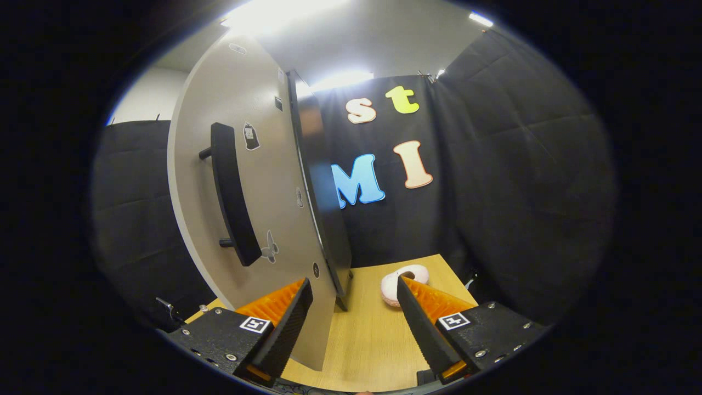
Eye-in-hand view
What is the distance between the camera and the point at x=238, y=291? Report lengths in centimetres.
Roughly 12.7 centimetres.

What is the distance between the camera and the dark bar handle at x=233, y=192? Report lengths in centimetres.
Roughly 12.9 centimetres.

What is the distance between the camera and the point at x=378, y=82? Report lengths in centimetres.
Roughly 100.9 centimetres.

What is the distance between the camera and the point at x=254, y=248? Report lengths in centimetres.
Roughly 14.3 centimetres.

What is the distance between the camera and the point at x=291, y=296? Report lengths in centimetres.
Roughly 10.8 centimetres.

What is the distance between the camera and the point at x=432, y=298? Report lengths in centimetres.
Roughly 9.7 centimetres.

